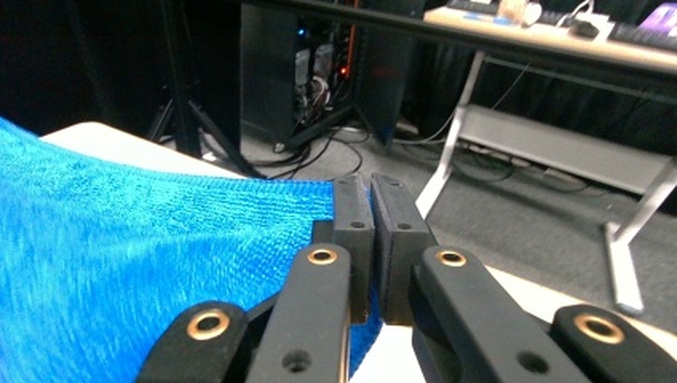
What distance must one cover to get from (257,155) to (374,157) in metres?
0.574

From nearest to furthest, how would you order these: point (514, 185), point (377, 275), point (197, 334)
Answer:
point (197, 334) → point (377, 275) → point (514, 185)

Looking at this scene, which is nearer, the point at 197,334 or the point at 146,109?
the point at 197,334

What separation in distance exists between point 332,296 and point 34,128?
1.405m

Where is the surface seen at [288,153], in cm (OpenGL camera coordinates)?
(-24.2, 18.1, -169.2)

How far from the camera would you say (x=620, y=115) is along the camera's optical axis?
4.808ft

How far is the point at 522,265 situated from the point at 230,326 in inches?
54.56

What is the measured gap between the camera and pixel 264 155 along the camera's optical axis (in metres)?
1.656

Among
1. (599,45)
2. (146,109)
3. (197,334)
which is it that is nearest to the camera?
(197,334)

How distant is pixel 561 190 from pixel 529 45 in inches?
44.78

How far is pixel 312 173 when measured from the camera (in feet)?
5.217

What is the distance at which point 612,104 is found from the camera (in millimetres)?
1460

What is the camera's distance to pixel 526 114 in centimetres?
163.4

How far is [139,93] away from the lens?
4.288 ft

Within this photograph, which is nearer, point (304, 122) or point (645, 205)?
point (645, 205)

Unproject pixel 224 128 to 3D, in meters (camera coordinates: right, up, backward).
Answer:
(-0.480, 0.266, -1.467)

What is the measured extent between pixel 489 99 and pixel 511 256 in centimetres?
77.1

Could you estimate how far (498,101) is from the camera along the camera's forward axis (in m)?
1.632

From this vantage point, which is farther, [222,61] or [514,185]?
[514,185]

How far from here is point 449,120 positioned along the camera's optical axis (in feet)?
5.571

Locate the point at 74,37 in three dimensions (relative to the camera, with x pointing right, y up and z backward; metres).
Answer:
(-0.828, 0.483, -1.082)

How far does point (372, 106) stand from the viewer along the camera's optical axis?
1701mm

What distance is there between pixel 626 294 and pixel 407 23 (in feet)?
3.632
